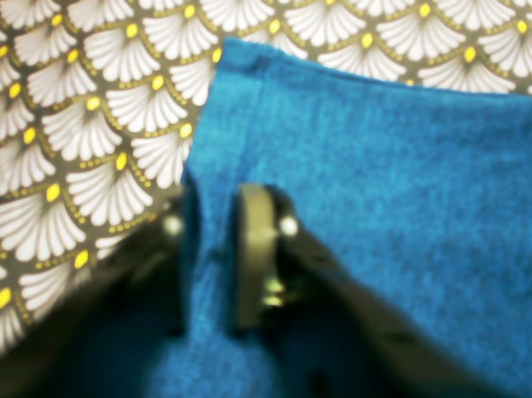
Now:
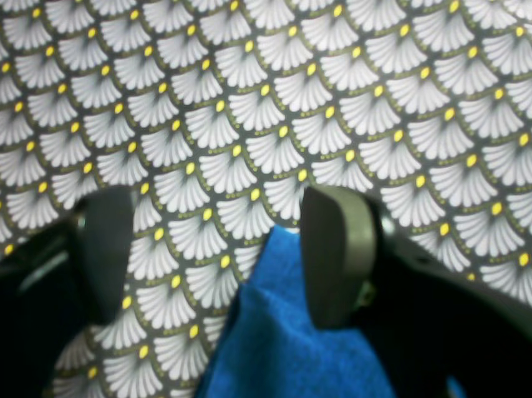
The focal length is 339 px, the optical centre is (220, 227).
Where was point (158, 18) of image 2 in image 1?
out of view
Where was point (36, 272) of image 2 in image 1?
on the gripper
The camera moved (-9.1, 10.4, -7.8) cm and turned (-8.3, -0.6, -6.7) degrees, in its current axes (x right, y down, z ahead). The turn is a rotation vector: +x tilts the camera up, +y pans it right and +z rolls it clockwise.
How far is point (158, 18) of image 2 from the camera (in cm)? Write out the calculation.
In image 1: out of view, so can't triangulate
Depth by eye: about 20.7 cm
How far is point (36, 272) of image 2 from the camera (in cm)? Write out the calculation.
In image 1: it moves with the camera, so can't triangulate
Depth by eye: about 7.1 cm
